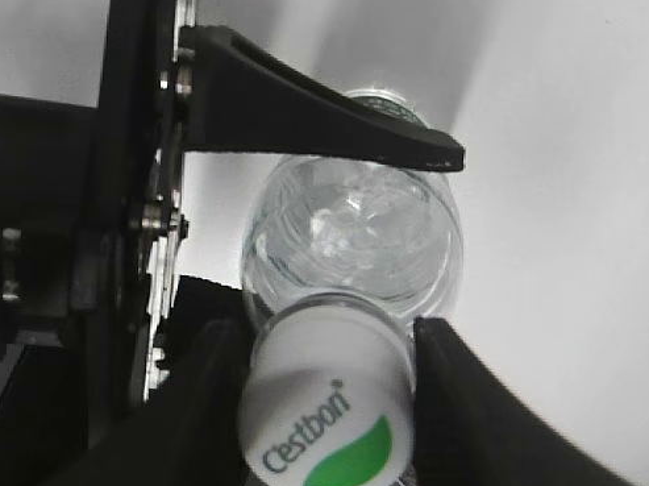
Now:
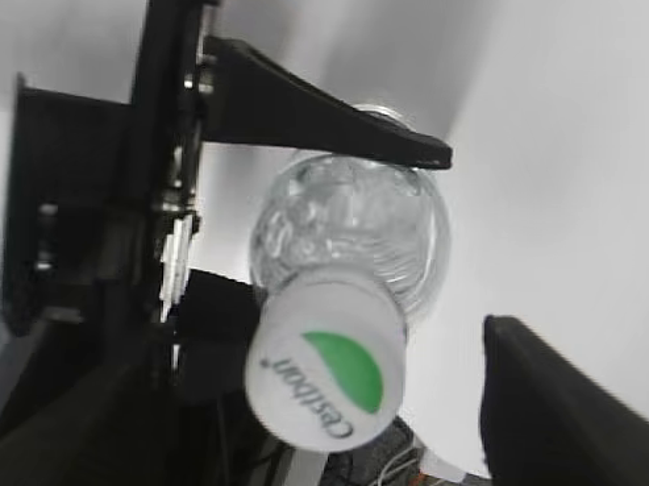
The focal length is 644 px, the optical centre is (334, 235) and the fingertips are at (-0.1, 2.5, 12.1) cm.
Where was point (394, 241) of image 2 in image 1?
[404, 254]
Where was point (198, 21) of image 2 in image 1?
[171, 9]
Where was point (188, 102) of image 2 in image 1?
[166, 103]
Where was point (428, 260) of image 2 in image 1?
[441, 273]
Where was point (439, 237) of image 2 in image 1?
[451, 248]
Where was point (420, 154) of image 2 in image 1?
[430, 156]
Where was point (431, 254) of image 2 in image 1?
[443, 267]
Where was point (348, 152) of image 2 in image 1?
[349, 155]
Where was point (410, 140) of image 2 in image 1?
[417, 141]
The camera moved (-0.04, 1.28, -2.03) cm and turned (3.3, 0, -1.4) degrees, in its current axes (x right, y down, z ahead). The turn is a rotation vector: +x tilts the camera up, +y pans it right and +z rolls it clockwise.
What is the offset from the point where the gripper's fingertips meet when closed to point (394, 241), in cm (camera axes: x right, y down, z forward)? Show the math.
In image 1: (404, 254)
Lens distortion: small
Without the rotation = (404, 254) rotated by (-3.3, 0, 1.4) degrees = (403, 293)
Parallax in y = 293 - 241 = 52 px
Pixels from centre = 293 - 235 = 58 px
Depth = (focal length × move down - pixels from centre × move ahead) / parallax = (644 × 1.28 - 58 × (-2.03)) / 52 = (824.32 - (-117.74)) / 52 = 942.06 / 52 = 18.1 cm
Right of the camera = (x - centre x) × depth / focal length = (394 - 334) × 18.1 / 644 = 1.7 cm
Down from the camera = (y - centre y) × depth / focal length = (241 - 235) × 18.1 / 644 = 0.2 cm
From the fingertips = (right, down, depth) - fingertips = (1.7, 0.2, 18.1) - (-0.1, 2.5, 12.1) = (1.8, -2.3, 6.0) cm
If I closed now, would that point be between the fingertips? no
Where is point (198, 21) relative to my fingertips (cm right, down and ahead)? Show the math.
In image 1: (171, 9)
Lens distortion: small
Without the rotation = (171, 9) rotated by (-3.3, 0, 1.4) degrees = (179, 46)
Parallax in y = 46 - 21 = 25 px
Pixels from centre = 46 - 235 = -189 px
Depth = (focal length × move down - pixels from centre × move ahead) / parallax = (644 × 1.28 - (-189) × (-2.03)) / 25 = (824.32 - 383.67) / 25 = 440.65 / 25 = 17.6 cm
Right of the camera = (x - centre x) × depth / focal length = (198 - 334) × 17.6 / 644 = -3.7 cm
Down from the camera = (y - centre y) × depth / focal length = (21 - 235) × 17.6 / 644 = -5.8 cm
From the fingertips = (right, down, depth) - fingertips = (-3.7, -5.8, 17.6) - (-0.1, 2.5, 12.1) = (-3.6, -8.3, 5.5) cm
If I closed now, would that point be between the fingertips? no
